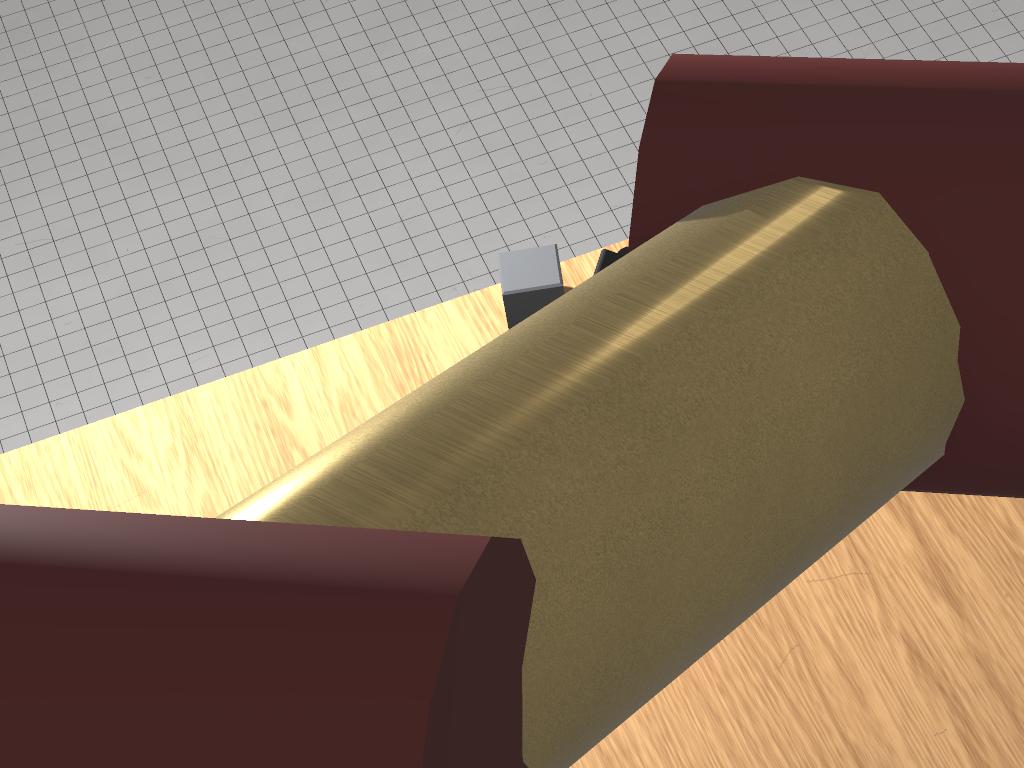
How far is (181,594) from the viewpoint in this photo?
480 mm

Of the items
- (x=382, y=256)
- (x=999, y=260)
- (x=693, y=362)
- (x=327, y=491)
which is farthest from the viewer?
(x=382, y=256)

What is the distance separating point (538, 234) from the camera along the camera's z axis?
217.1 cm

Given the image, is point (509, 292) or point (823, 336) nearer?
point (823, 336)

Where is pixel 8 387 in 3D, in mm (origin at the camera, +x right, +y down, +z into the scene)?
(-380, 3, 2132)

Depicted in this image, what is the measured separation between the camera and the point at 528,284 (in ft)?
3.836

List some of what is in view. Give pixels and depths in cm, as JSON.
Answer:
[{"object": "block", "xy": [529, 281], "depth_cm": 117.0}]

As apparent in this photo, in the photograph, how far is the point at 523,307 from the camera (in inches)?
46.24

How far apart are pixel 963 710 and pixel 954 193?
42.6cm

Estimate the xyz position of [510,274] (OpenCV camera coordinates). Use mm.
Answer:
(-1, -45, 1175)

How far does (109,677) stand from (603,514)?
116 millimetres

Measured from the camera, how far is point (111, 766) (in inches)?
18.30

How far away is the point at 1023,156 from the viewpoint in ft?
2.086

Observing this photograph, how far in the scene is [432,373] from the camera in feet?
3.862

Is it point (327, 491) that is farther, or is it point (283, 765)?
point (327, 491)

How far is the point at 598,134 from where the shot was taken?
2241mm

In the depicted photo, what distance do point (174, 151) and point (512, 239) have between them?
31.1 centimetres
